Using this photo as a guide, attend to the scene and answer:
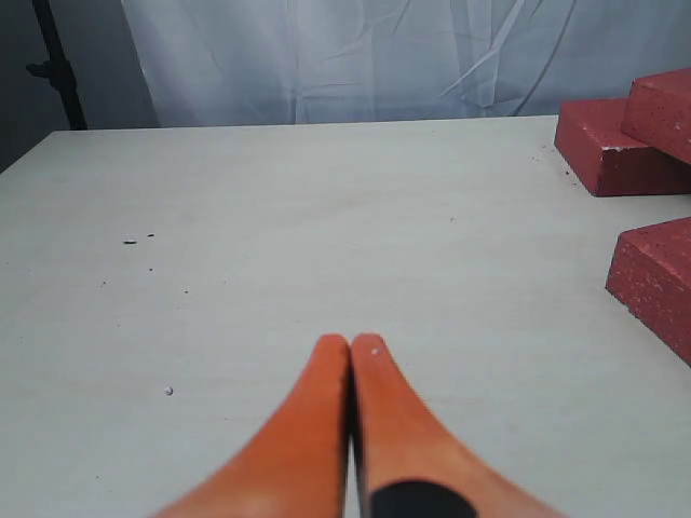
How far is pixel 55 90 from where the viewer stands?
28.20 inches

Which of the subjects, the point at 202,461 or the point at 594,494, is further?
the point at 202,461

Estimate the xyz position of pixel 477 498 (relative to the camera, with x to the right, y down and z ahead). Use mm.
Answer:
(15, 30, 61)

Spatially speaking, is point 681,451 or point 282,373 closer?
point 681,451

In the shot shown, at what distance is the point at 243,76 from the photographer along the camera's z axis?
677 mm

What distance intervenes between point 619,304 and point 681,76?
22.5 centimetres

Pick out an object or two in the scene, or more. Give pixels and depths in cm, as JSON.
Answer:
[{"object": "black stand", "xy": [59, 65], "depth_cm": 67.5}]

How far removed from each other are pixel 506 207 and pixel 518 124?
198 millimetres

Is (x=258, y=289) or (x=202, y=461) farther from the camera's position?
(x=258, y=289)

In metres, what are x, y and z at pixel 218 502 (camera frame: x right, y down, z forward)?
(-0.014, 0.030, 0.060)

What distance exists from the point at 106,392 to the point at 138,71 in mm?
480

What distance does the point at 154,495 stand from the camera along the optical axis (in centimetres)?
27.2

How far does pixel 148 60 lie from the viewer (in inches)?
26.42

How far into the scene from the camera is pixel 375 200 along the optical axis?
0.51 metres

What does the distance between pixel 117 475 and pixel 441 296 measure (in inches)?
9.14

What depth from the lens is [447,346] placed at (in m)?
0.35

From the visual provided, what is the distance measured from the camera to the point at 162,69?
2.221 feet

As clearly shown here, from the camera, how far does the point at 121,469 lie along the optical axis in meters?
0.28
